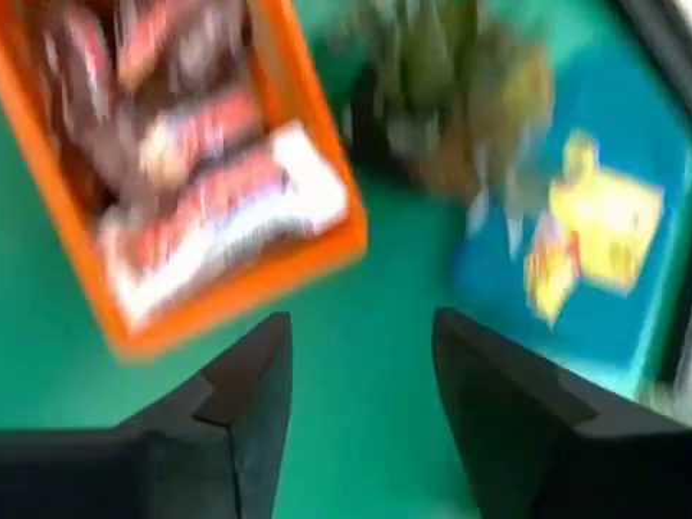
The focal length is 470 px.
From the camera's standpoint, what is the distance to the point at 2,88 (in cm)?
13.5

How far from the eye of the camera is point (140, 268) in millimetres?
164

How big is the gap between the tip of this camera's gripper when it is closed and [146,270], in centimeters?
9.4

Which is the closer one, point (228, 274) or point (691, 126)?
point (228, 274)

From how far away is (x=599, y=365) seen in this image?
323 mm

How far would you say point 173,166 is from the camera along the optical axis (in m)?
0.168

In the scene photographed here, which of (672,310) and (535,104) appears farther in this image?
(672,310)

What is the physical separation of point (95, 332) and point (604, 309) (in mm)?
323

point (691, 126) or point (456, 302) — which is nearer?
point (456, 302)

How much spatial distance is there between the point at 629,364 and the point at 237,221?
0.904 ft

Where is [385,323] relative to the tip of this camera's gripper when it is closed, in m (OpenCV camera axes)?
(0.021, 0.021, 0.179)

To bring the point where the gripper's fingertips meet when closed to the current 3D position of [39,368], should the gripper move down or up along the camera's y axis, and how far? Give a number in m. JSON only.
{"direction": "down", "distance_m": 0.028}

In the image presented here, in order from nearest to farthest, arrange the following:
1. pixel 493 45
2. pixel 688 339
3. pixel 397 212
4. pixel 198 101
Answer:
pixel 198 101 → pixel 493 45 → pixel 397 212 → pixel 688 339

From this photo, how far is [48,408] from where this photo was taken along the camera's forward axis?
187 millimetres

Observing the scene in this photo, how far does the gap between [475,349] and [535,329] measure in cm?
25.2

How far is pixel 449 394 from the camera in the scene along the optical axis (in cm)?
9.6

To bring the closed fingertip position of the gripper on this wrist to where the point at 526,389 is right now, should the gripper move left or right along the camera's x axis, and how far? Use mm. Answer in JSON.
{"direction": "right", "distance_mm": 23}

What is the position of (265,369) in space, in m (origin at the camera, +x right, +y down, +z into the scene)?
(-0.013, 0.018, 0.074)

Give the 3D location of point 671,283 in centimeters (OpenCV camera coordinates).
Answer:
(32.7, 2.4, 49.2)

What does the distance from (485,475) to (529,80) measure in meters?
0.196

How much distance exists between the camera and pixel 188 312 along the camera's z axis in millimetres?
169

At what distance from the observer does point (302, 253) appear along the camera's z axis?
19.5 centimetres

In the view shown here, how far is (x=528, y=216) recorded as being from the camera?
0.753 ft

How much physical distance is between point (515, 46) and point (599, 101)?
164 mm

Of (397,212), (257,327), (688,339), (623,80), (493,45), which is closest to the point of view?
(257,327)

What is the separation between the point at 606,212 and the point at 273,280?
0.907ft

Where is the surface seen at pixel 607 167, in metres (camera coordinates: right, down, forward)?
(0.194, -0.068, 0.360)
